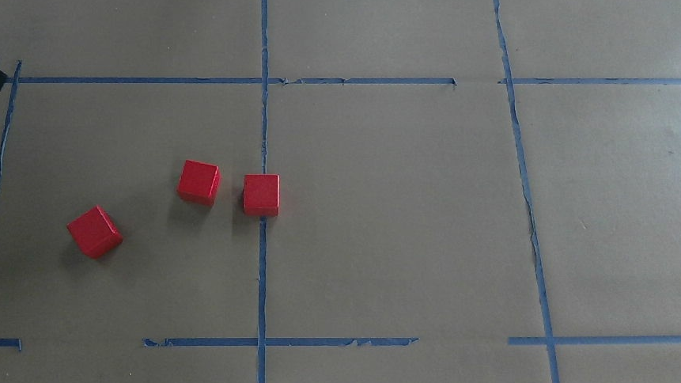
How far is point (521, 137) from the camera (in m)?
0.86
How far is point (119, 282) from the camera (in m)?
0.79
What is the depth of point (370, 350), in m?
0.76
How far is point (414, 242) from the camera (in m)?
0.81
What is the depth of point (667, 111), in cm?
88.8
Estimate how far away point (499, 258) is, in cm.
79.7
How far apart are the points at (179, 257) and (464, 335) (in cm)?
41.3
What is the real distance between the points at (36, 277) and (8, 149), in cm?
20.6
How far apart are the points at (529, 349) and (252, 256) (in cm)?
40.1
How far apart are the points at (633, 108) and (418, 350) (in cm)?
52.7
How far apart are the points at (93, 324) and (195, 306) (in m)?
0.14
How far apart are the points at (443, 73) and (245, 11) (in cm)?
34.6
